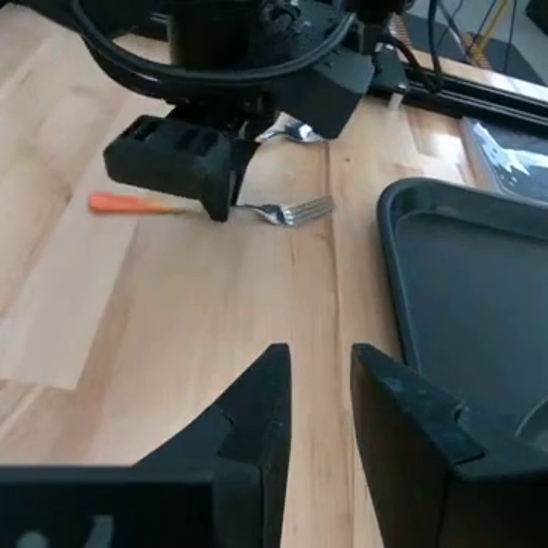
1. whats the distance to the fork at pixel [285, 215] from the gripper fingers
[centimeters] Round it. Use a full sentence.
The fork at pixel [285, 215] is located 27 centimeters from the end effector's fingertips.
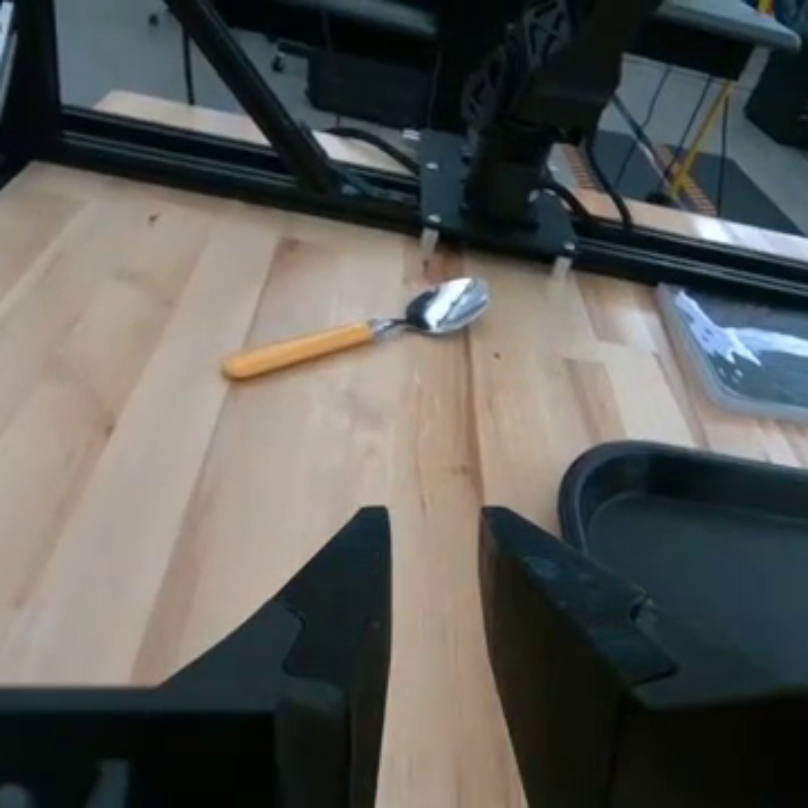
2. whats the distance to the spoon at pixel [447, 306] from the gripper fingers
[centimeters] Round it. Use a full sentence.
The spoon at pixel [447, 306] is located 37 centimeters from the end effector's fingertips.
